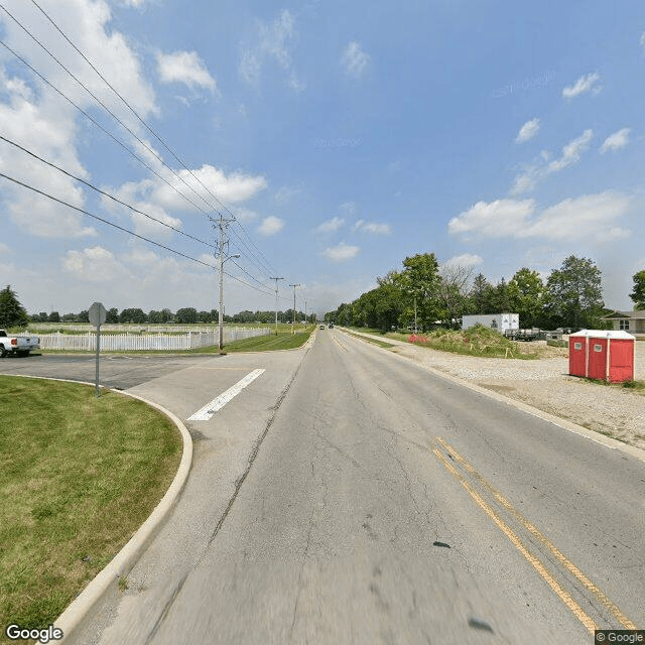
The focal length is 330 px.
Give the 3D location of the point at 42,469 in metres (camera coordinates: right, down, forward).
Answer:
(-4.39, 2.30, 5.14)

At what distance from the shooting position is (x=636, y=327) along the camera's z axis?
64.1m

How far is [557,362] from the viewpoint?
69.6 ft

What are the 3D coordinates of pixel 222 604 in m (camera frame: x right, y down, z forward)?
(-0.87, 2.46, 2.85)

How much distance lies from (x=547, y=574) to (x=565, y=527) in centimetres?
108

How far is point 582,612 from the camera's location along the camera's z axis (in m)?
2.79

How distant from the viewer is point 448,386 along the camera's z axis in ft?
42.7

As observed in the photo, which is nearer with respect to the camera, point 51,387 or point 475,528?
point 475,528

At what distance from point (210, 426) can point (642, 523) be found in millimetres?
7576

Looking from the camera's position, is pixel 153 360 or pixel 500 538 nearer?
pixel 500 538

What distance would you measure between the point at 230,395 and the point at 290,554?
8.01 metres

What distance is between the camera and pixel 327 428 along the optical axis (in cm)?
763

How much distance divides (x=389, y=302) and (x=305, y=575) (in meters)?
72.3

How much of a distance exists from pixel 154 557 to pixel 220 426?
4356 millimetres

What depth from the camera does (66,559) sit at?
3.21 m

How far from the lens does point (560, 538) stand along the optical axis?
148 inches

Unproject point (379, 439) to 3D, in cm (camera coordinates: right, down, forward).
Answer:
(120, 248, 692)

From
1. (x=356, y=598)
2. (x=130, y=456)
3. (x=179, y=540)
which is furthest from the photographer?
(x=130, y=456)

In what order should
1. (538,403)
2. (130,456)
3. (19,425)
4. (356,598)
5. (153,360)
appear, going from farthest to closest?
(153,360) → (538,403) → (19,425) → (130,456) → (356,598)

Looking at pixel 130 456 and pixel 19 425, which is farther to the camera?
pixel 19 425

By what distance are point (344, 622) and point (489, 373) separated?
16205 mm

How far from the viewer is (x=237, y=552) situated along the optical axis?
3510 millimetres

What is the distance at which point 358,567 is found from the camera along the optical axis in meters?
3.28
